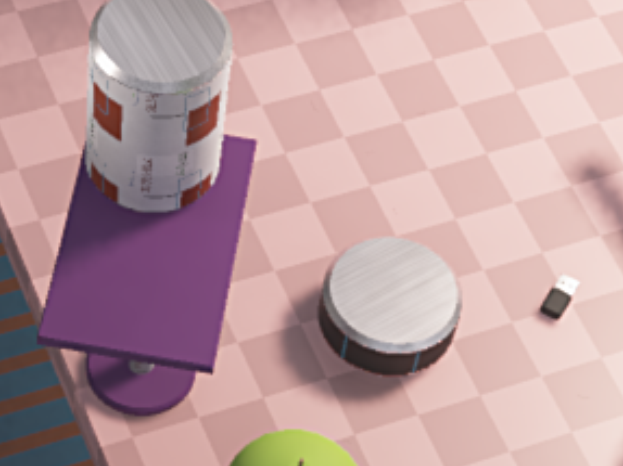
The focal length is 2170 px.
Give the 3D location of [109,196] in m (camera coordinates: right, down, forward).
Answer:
(-0.110, -0.020, 1.184)

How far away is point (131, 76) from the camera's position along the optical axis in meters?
1.102

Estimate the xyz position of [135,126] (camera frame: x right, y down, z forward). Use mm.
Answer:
(-91, -55, 1126)

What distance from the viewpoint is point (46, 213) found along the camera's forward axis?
1353mm

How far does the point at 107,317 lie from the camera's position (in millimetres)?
1146

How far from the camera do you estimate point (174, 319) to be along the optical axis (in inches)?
45.27

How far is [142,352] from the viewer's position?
3.726 feet

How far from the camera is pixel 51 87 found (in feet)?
4.632

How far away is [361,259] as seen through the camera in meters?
1.315

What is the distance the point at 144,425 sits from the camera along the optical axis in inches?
50.04

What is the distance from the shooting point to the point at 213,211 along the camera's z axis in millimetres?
1194
